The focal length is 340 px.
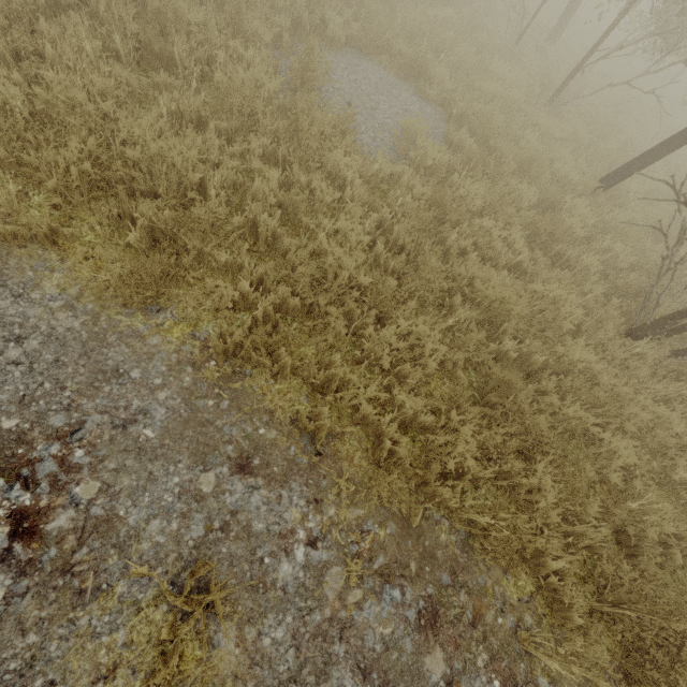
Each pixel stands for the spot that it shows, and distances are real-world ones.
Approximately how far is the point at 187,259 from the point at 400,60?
23.9 feet

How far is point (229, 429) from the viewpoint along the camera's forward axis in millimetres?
2752

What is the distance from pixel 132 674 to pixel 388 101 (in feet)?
26.9

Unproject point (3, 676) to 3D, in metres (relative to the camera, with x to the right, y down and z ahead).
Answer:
(-1.77, 1.73, 1.79)

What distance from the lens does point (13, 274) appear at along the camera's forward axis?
2.71 meters

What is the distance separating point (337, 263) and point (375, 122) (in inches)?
160

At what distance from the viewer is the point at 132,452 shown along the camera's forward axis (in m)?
2.45

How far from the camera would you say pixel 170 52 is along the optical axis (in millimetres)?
4266

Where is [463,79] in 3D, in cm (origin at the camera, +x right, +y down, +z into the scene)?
(283, -623, 812)

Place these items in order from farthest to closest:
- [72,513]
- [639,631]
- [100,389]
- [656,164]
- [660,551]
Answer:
[656,164] → [660,551] → [639,631] → [100,389] → [72,513]

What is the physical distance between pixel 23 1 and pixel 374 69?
18.4ft

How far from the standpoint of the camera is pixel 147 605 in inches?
83.0

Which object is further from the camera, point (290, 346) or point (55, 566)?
point (290, 346)

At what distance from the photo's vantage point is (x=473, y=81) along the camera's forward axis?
24.0ft

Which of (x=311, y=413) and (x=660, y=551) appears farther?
(x=660, y=551)

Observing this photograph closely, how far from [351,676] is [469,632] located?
3.33 feet

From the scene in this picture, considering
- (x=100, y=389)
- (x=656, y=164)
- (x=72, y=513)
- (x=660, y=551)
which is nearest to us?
(x=72, y=513)

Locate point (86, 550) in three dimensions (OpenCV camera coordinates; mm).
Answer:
(-1589, 1277, 2123)

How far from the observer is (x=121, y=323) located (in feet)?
9.30

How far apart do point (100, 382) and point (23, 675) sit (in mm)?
1653

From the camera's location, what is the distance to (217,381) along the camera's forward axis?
290 centimetres

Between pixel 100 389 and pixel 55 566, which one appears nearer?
pixel 55 566

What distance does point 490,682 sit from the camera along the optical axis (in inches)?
102
